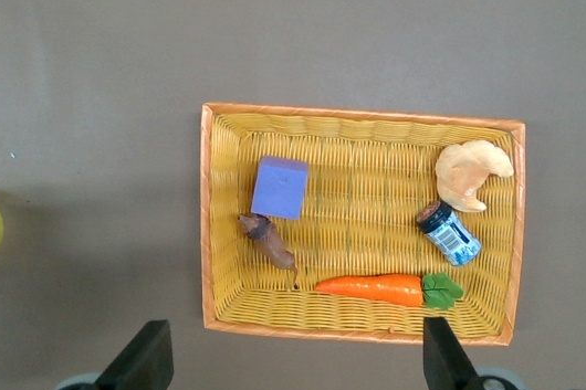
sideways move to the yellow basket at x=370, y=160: Right 73 mm.
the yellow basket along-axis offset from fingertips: 419 mm.
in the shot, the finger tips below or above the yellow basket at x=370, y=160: Below.
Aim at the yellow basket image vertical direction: Up.
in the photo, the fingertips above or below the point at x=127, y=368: Above.
